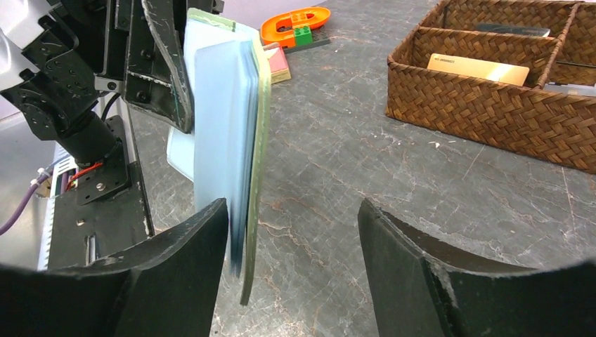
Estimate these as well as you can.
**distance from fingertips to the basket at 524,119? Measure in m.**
I estimate 0.269 meters.

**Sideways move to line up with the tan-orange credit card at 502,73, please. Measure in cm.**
From here, 24.2 centimeters to the right.

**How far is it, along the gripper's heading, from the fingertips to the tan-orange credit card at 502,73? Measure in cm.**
22.9 centimeters in the pointing direction.

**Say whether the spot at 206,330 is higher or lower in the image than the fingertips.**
In the image, the spot at 206,330 appears lower than the fingertips.

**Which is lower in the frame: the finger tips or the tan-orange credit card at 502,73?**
The finger tips are lower in the frame.

